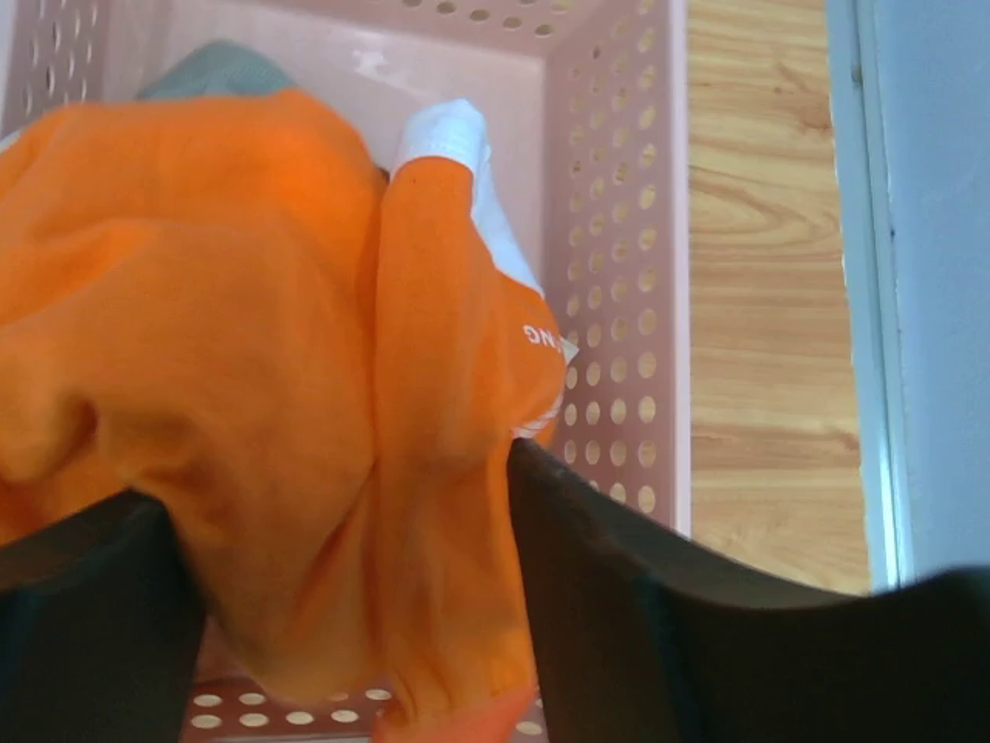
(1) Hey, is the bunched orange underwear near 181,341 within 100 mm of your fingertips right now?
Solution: yep
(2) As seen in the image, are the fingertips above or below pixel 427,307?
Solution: below
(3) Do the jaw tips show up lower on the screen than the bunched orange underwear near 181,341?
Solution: yep
